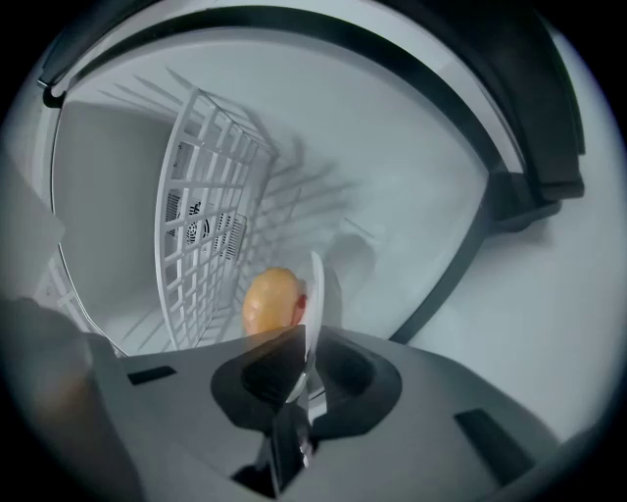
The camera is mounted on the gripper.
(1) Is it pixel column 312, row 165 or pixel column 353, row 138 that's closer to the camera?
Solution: pixel column 353, row 138
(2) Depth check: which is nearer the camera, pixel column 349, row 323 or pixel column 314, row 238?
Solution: pixel column 349, row 323
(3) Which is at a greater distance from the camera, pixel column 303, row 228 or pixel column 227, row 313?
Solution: pixel column 227, row 313
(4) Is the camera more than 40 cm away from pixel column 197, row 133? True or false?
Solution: false
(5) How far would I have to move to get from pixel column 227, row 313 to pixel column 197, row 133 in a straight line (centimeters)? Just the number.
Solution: 37.0
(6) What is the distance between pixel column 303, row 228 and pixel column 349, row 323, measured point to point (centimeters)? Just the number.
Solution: 18.8
